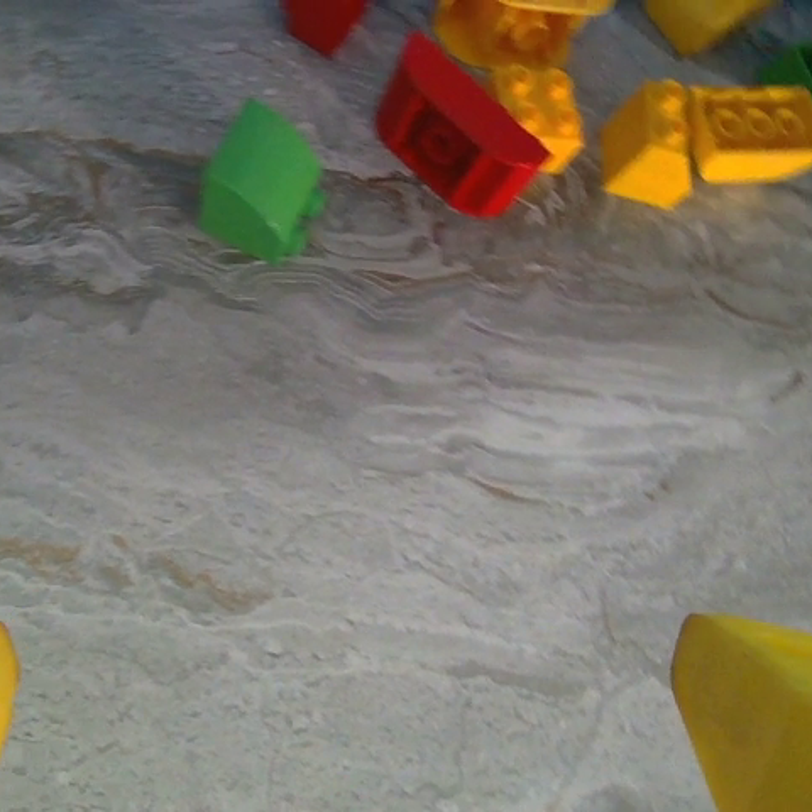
(1) When the green lego at x=261, y=178 is moved to the yellow brick at x=645, y=136, does it go right or left in the photo?
[A] right
[B] left
Solution: [A] right
(2) In this image, which way should the gripper move vertically to get farther from the green lego at x=261, y=178? Pick up or down.
[A] down
[B] up
Solution: [A] down
(3) After the gripper moves 30 cm in its pointing direction, are the fingertips short of the point level with the yellow brick at x=645, y=136?
[A] No
[B] Yes
Solution: [A] No
